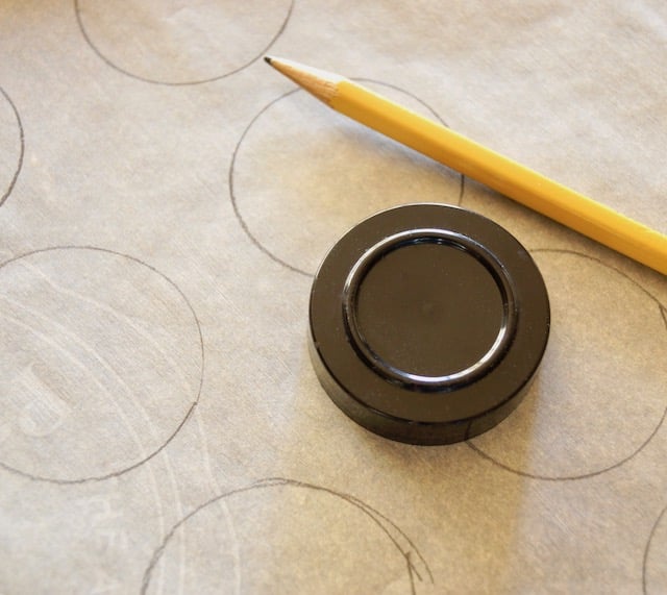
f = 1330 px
Input: will need to grip the black plastic lid, how wide is it
1. 29 millimeters
2. 51 millimeters
Output: 2
Input: what is distance of the black plastic lid to the camera
1. 564 millimeters
2. 1142 millimeters
3. 279 millimeters
Output: 3
